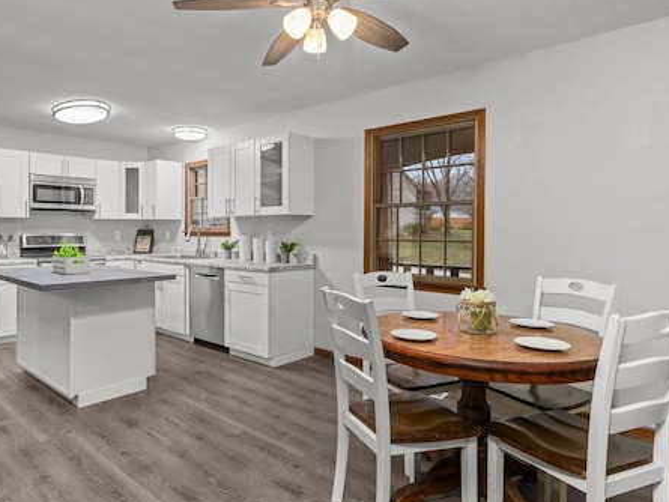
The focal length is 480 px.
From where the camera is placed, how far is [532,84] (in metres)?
3.47

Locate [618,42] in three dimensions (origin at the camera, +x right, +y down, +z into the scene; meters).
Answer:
(1.75, -1.30, 3.13)

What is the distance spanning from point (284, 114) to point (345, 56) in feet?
5.65

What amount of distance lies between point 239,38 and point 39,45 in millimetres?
1363

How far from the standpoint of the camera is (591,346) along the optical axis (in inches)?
80.3

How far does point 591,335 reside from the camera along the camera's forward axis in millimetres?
2303

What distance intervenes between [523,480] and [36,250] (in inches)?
222

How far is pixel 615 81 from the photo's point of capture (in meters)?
3.15

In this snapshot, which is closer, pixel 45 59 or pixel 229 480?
pixel 229 480

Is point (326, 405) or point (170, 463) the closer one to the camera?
point (170, 463)

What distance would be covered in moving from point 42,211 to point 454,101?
4.95 m

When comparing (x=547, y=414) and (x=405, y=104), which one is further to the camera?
(x=405, y=104)

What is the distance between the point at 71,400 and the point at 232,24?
9.01ft

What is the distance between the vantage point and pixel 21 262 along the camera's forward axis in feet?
15.9

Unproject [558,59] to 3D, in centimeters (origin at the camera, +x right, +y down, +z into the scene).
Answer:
(149, -129, 336)

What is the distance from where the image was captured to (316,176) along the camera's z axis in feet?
15.7

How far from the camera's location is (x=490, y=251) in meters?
3.70

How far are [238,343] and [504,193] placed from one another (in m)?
2.67

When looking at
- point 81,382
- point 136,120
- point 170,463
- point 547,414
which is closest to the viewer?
point 547,414

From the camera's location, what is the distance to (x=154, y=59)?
3.36 m

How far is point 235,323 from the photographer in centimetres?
455

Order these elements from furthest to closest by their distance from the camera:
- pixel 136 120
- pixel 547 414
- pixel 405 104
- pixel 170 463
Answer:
pixel 136 120
pixel 405 104
pixel 170 463
pixel 547 414

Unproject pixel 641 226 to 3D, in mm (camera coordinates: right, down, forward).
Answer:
(1843, -154, 3094)
